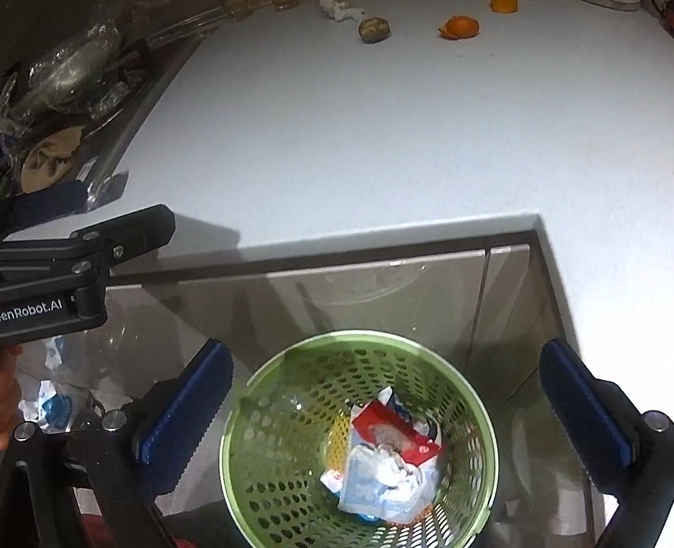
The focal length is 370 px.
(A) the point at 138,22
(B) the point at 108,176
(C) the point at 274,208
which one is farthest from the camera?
(A) the point at 138,22

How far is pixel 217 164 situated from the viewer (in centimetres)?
31.4

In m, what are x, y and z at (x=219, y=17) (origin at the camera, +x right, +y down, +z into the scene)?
(-0.250, -0.490, 0.580)

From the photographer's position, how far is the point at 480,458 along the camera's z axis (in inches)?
11.69

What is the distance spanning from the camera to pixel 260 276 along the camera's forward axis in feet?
1.007

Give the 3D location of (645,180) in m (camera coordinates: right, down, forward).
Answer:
(0.225, -0.064, 0.197)

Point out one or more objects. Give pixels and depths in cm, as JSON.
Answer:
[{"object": "green basket", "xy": [265, 444], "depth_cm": 39.7}]

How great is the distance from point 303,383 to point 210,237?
222 mm

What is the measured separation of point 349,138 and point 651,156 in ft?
0.827

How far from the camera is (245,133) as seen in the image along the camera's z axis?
0.329 metres

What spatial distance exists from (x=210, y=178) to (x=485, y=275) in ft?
0.827

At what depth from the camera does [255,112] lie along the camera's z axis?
346 millimetres

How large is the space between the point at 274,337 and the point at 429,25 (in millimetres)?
426

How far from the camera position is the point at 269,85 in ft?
1.217

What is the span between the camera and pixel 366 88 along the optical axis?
32.2 cm

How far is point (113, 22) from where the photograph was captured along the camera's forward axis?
350mm

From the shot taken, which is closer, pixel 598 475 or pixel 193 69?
pixel 598 475

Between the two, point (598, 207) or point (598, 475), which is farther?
point (598, 207)
